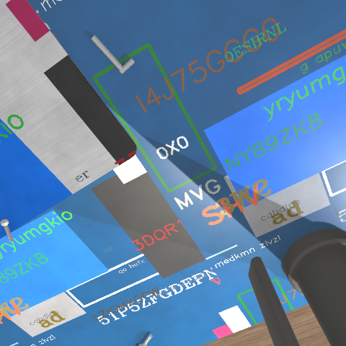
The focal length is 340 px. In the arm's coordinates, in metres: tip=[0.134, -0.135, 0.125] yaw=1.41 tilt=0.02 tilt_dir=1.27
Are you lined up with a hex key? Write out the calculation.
Hex key: pixel (111, 57)
Where the gripper would land: (124, 81)
Error right in the image ≈ -0.011 m
Error up in the image ≈ 0.022 m
Image right, in the arm's axes = (cos(yaw), sin(yaw)) = (cos(1.41), sin(1.41)) = (0.160, 0.987)
Image up, in the arm's axes = (-sin(yaw), cos(yaw)) = (-0.987, 0.160)
Move = error right × image right + error up × image up = -0.011 × (0.160, 0.987) + 0.022 × (-0.987, 0.160) = (-0.023, -0.007) m
New position = tip + move = (0.134, -0.135) + (-0.023, -0.007) = (0.111, -0.142) m
Length of the move = √((-0.023)² + (-0.007)²) = 0.024 m
Lined up (within 0.02 m)? 0.024 ≥ 0.02, so no
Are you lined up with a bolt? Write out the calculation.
Bolt: pixel (5, 225)
Where the gripper would land: (124, 81)
Error right in the image ≈ -0.129 m
Error up in the image ≈ -0.141 m
Image right, in the arm's axes = (cos(yaw), sin(yaw)) = (cos(1.41), sin(1.41)) = (0.160, 0.987)
Image up, in the arm's axes = (-sin(yaw), cos(yaw)) = (-0.987, 0.160)
Move = error right × image right + error up × image up = -0.129 × (0.160, 0.987) + (-0.141) × (-0.987, 0.160) = (0.119, -0.150) m
New position = tip + move = (0.134, -0.135) + (0.119, -0.150) = (0.253, -0.285) m
Length of the move = √(0.119² + (-0.150)²) = 0.191 m
Lined up (within 0.02 m)? 0.191 ≥ 0.02, so no
